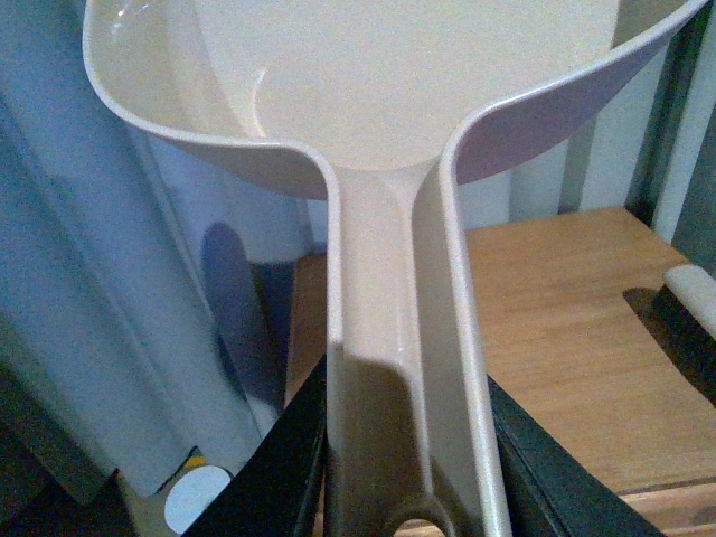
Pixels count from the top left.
[request] What is the depth value of the dustpan at x=402, y=90 in inches?
[reply] 7.4 inches
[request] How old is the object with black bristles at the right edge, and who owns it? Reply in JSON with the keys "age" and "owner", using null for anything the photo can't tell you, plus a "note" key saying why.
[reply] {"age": null, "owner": null, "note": "The photo doesn't show how old it is or who owns it."}
[request] Is the separation between the spot at pixel x=448, y=404 and the camera under 7 inches?
[reply] yes
[request] What depth would a depth sensor at the camera report for the brush at x=690, y=294 in inches?
[reply] 16.8 inches
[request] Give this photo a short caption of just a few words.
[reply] Pale dustpan above a wooden desktop
[request] Work out whether the spot at pixel x=241, y=361 or the spot at pixel x=467, y=290 is the more distant one.
[reply] the spot at pixel x=241, y=361
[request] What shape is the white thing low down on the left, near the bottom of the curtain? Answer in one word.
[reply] Round
